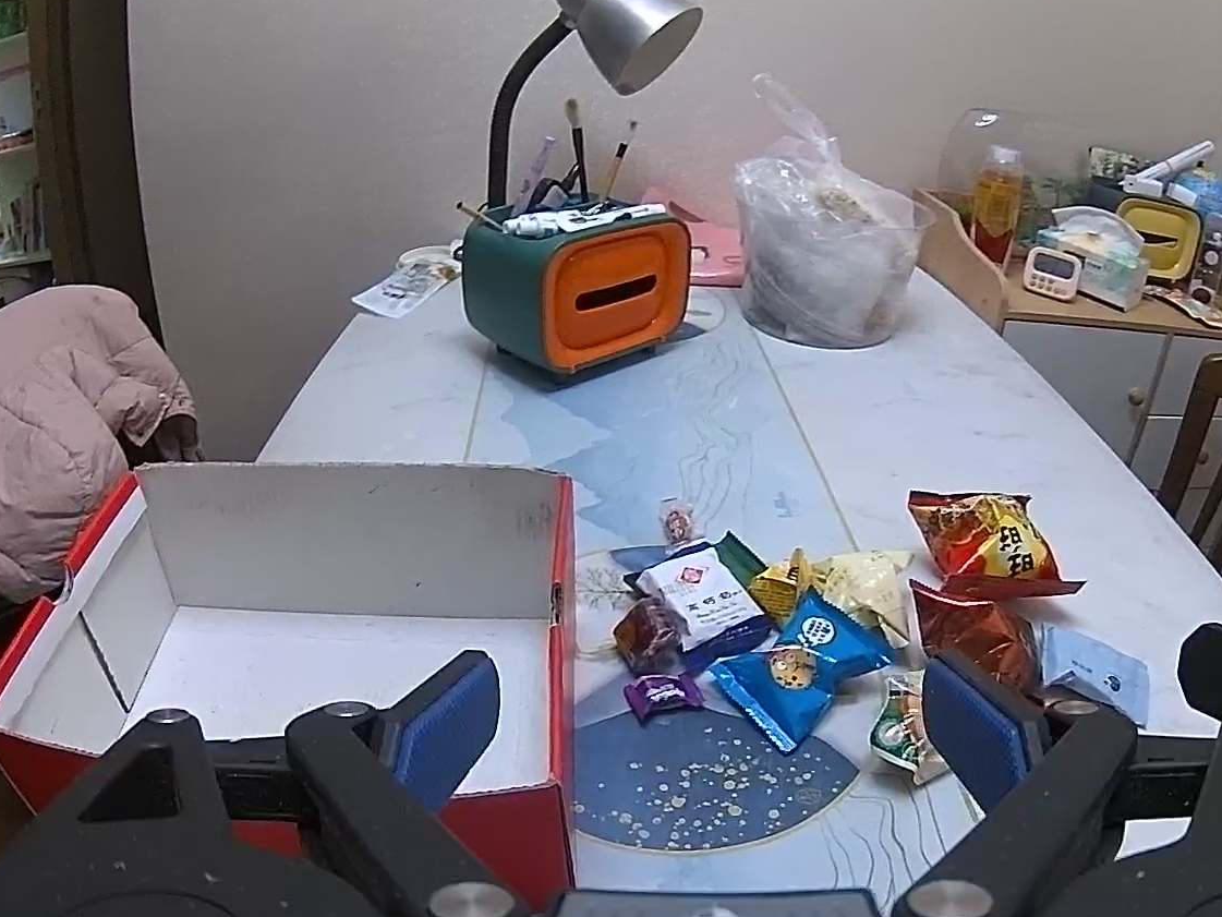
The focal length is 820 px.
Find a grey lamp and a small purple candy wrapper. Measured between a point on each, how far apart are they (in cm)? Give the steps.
Grey lamp: pixel (632, 29), depth: about 78.5 cm
Small purple candy wrapper: pixel (651, 694), depth: about 43.2 cm
Gap across the image: about 59.6 cm
Depth gap = 78.5 - 43.2 = 35.3 cm
Total distance = sqrt(gap across the image^2 + depth gap^2) = sqrt(59.6^2 + 35.3^2) = 69.3 cm
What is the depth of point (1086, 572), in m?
0.568
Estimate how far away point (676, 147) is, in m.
1.139
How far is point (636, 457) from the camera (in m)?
0.662
